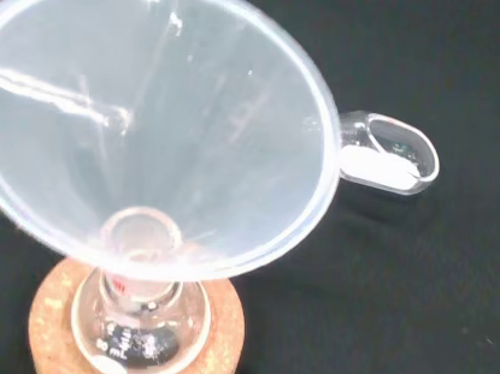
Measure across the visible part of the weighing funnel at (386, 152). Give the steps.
Real span ≈ 3.9 cm
Endpoints: (376, 189), (396, 120)
Span in pixels = √((396 − 376)² + (189 − 120)²) = 72 px
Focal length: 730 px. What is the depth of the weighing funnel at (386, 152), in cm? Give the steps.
Distance from the camera = focal length × real span ÷ span in pixels = 730 × 3.9 ÷ 72 = 39.5 cm
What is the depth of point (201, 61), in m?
0.204
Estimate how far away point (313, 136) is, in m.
0.196
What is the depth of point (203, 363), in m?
0.281
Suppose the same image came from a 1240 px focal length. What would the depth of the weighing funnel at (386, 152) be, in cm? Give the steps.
Distance from the camera = focal length × real span ÷ span in pixels = 1240 × 3.9 ÷ 72 = 67.2 cm
